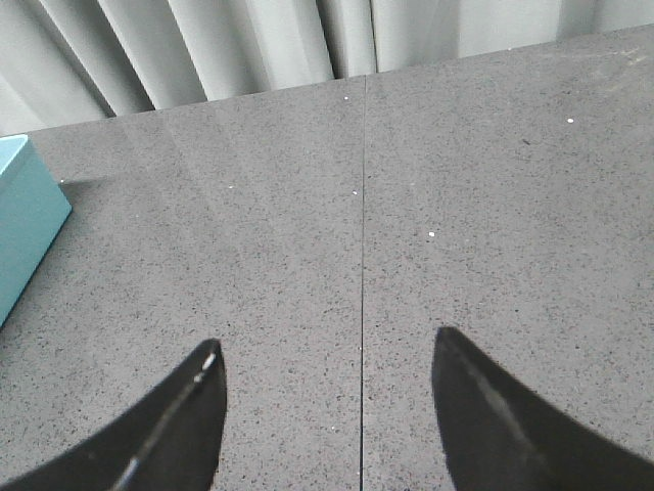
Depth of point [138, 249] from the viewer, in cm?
53 cm
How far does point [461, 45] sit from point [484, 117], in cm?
17 cm
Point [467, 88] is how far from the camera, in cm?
60 cm
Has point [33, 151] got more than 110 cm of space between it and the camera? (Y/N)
N
